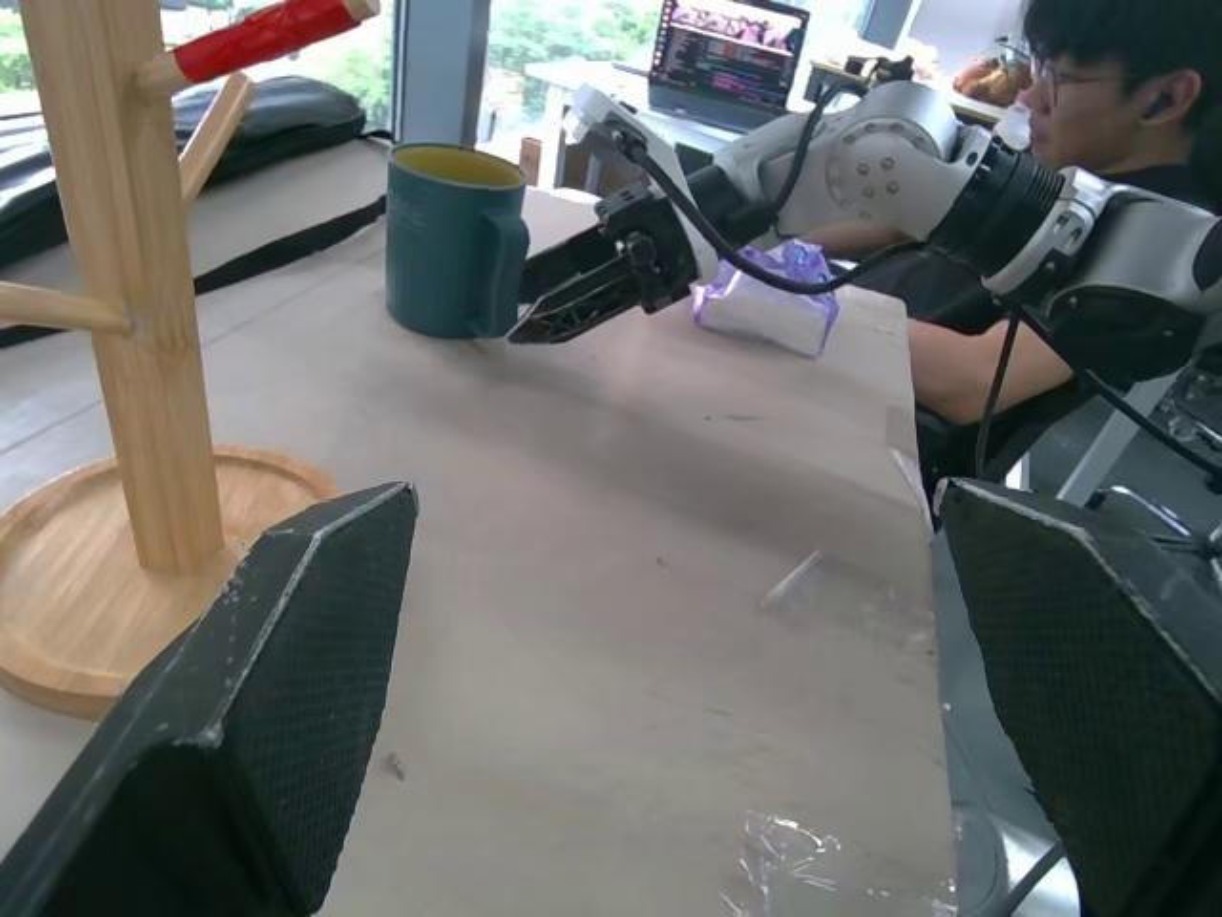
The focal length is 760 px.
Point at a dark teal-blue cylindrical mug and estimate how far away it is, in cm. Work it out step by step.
Position in the image: (455, 230)
Edge pixels: (454, 337), (460, 148)
Apparent size = √((460 - 454)² + (337 - 148)²) = 189 px
True size ≈ 11.2 cm
Depth = focal length · true size / apparent size = 760 · 11.2 / 189 = 45.0 cm
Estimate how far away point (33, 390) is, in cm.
33.3
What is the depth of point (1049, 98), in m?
0.768
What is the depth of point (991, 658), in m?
0.085
